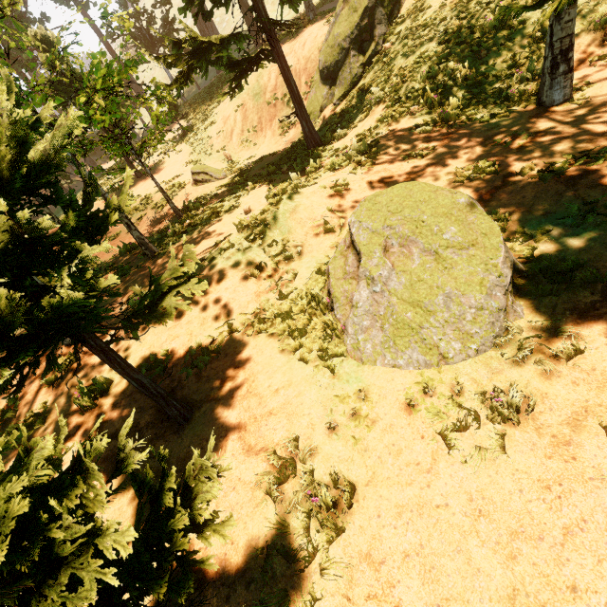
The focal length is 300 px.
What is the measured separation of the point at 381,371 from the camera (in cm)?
403

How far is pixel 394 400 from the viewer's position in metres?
3.66

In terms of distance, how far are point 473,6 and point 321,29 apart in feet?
30.3

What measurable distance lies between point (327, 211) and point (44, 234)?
570 centimetres

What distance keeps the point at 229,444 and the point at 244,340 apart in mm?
1989

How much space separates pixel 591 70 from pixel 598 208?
262 inches

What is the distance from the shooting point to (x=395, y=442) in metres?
3.30

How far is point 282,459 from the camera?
358cm

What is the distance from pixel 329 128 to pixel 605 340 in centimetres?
1417

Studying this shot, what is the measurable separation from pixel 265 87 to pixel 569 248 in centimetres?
1967

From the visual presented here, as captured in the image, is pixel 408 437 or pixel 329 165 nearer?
pixel 408 437

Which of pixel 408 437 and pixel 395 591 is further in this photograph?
pixel 408 437

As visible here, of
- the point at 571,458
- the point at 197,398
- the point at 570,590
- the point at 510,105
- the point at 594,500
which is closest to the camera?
the point at 570,590

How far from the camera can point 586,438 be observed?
271 cm

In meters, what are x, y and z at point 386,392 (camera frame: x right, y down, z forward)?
(1.03, 1.10, 3.78)

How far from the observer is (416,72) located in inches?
423

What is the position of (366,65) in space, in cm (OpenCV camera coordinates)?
(287, -1082, 1383)

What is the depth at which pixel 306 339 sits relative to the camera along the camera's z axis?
4973mm

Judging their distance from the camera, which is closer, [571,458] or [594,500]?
[594,500]

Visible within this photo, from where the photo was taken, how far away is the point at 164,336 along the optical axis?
665 centimetres

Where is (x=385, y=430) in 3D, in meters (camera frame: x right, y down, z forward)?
(0.93, 1.43, 3.44)

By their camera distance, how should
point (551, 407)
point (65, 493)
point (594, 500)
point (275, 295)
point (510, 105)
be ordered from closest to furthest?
point (65, 493), point (594, 500), point (551, 407), point (275, 295), point (510, 105)

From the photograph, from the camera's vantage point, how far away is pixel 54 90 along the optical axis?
58.4 feet
